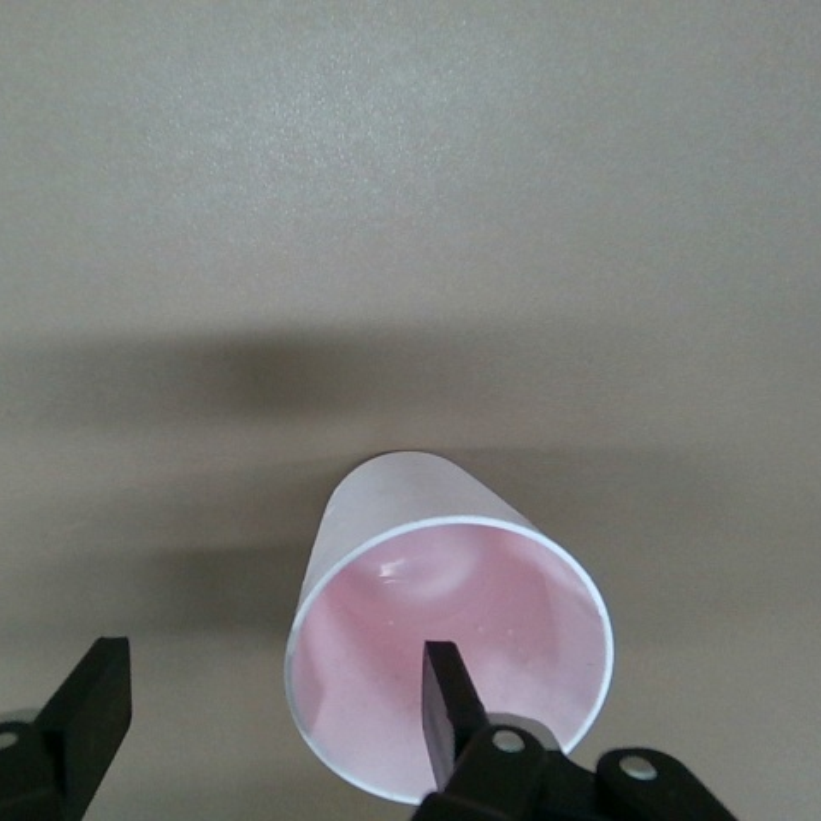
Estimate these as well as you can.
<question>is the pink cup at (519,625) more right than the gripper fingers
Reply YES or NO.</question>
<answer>YES.</answer>
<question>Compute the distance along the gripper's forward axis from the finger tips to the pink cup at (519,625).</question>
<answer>2.8 cm.</answer>
